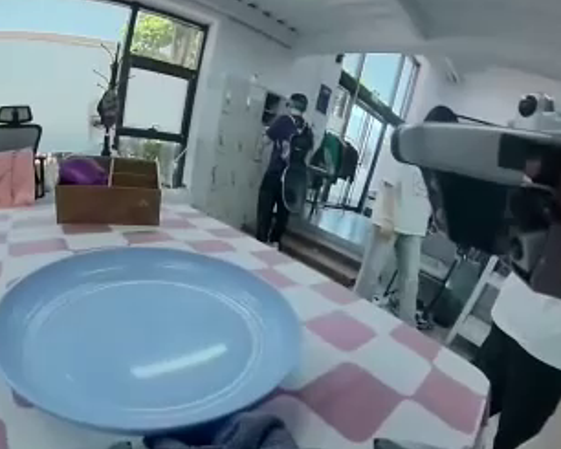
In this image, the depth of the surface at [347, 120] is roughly 17 feet.
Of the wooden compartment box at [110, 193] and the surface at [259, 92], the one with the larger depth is the surface at [259, 92].
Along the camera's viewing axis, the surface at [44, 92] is 8 feet out.
